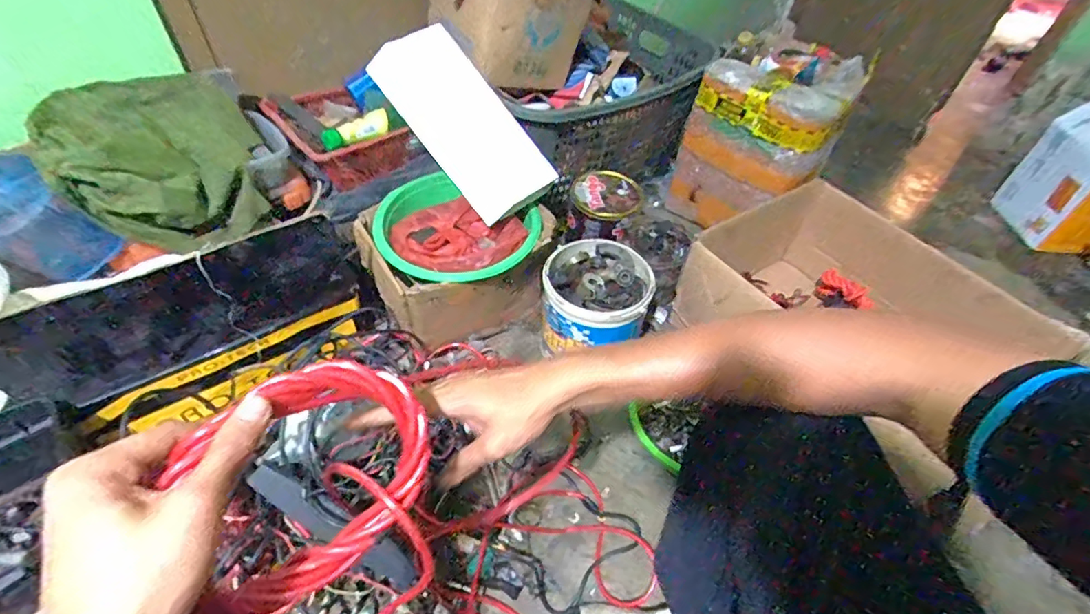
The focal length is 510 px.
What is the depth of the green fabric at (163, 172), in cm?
78.1
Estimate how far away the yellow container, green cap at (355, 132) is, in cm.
85.6
